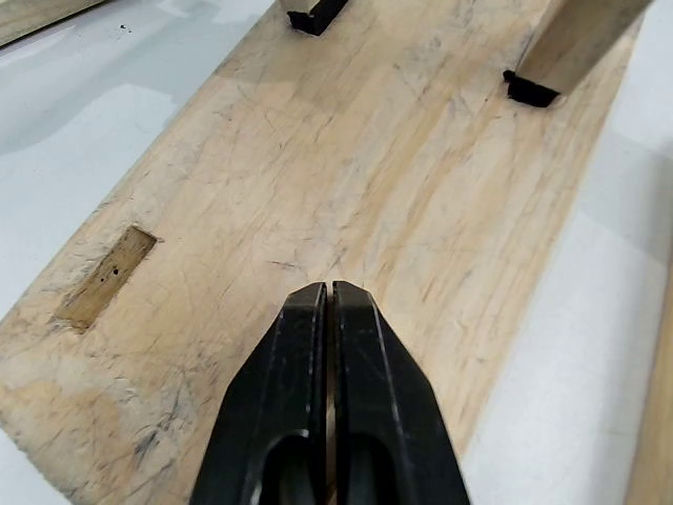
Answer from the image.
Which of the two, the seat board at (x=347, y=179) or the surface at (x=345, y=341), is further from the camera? Farther: the seat board at (x=347, y=179)
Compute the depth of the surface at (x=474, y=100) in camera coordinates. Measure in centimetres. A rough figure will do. 12 cm or so.
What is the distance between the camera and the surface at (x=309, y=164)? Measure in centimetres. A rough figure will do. About 12 cm.
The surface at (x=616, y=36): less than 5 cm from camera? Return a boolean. False
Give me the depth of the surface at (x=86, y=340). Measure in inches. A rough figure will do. That's 4 in.
